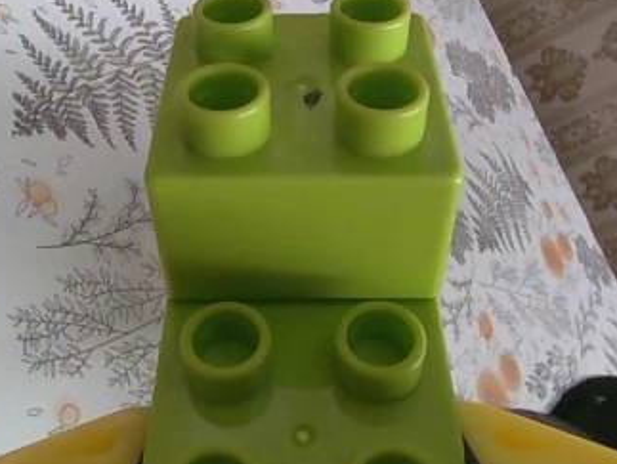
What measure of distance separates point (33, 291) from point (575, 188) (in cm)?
72.5

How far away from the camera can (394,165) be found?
2.87 inches

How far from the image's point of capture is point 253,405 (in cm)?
7.8

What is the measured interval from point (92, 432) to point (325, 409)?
27 millimetres

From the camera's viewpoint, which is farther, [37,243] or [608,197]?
[608,197]

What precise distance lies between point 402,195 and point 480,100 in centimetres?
67.2

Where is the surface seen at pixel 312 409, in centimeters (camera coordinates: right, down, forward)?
(0.0, 1.8, 7.7)

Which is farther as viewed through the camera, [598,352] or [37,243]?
[598,352]

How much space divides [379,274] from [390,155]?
1.5 cm

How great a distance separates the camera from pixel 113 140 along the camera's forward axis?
1.181 ft

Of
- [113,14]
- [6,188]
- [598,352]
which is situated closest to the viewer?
[6,188]

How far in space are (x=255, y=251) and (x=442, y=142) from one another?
0.074ft

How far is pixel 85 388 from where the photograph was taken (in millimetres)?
304

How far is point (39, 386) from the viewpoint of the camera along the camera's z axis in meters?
0.290

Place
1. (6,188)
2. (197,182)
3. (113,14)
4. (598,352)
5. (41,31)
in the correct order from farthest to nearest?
(598,352) > (113,14) > (41,31) > (6,188) > (197,182)

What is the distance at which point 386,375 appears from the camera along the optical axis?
0.075 meters

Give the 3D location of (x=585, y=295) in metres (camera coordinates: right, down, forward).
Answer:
(0.268, 0.060, 0.734)

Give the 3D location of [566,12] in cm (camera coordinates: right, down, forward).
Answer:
(29.4, -25.1, 83.9)

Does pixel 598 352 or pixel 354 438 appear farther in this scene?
pixel 598 352

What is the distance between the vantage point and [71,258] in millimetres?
320

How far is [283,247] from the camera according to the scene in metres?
0.079

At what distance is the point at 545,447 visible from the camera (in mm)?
80

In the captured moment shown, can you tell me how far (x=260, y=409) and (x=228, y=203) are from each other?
0.84 inches
